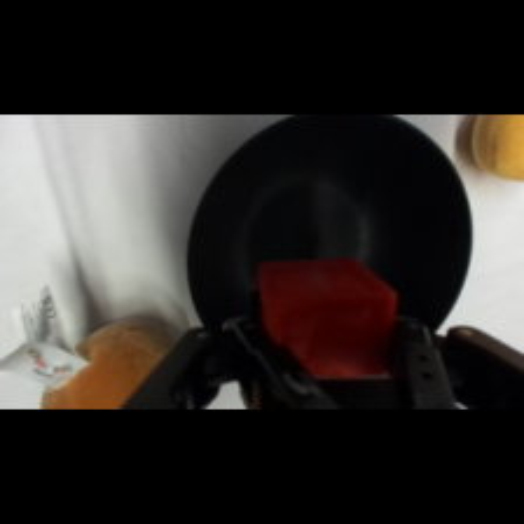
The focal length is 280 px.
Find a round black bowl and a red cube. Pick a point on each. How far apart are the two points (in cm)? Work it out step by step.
Round black bowl: pixel (377, 192), depth ≈ 19.6 cm
Red cube: pixel (335, 316), depth ≈ 12.0 cm
Gap in the image plane ≈ 8.6 cm
Depth gap = 19.6 − 12.0 = 7.6 cm
Straight-line distance = √(gap in the image plane² + depth gap²) = √(8.6² + 7.6²) = 11.5 cm
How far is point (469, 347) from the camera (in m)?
0.107
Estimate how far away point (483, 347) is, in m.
0.105
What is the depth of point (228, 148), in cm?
19.6
